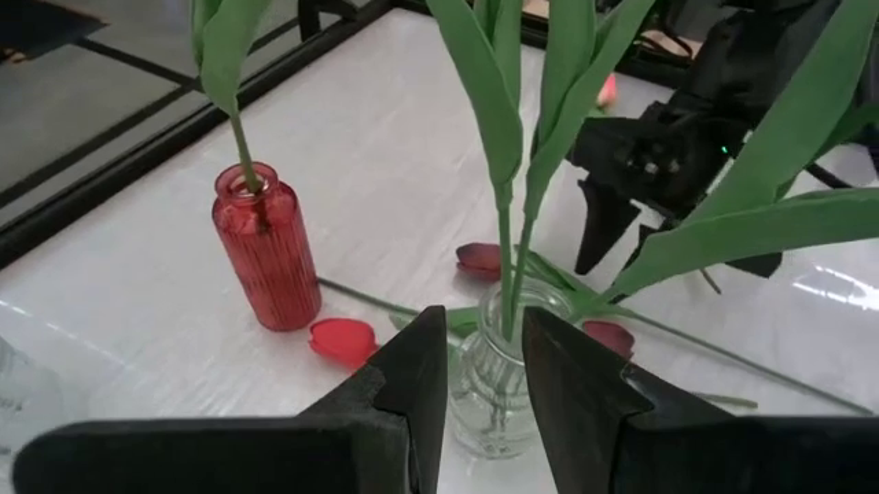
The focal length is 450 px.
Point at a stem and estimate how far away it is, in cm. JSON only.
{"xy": [252, 180], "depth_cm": 25.6}
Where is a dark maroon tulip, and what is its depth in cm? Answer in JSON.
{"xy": [477, 254], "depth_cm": 38.3}
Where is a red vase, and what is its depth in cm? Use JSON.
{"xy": [257, 218], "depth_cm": 26.4}
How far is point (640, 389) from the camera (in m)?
0.066
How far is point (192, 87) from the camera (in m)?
1.971
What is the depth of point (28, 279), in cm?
35.8
